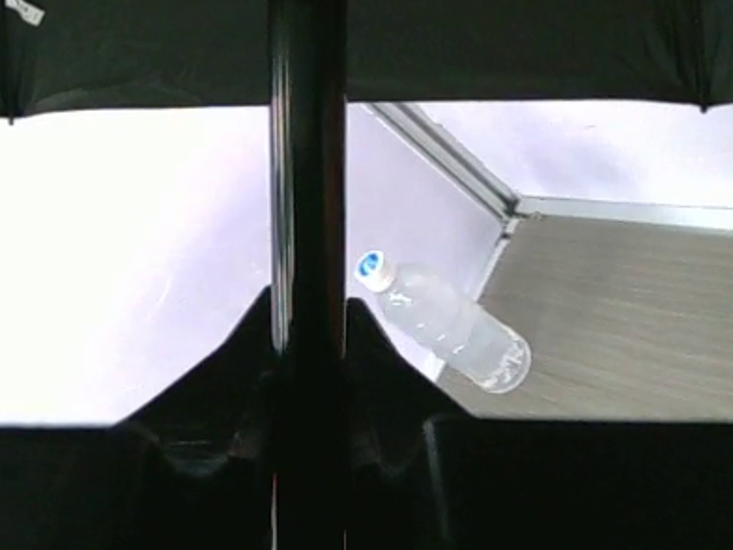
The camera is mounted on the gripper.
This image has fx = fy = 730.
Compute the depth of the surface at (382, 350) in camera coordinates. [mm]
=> 111 mm.
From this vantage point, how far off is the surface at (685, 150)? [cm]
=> 62.2 cm.
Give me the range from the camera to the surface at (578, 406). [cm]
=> 67.0 cm.
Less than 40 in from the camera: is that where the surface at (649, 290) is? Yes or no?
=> Yes.
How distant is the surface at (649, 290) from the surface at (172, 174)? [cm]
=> 45.0 cm.
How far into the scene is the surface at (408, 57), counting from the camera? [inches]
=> 16.5 in.
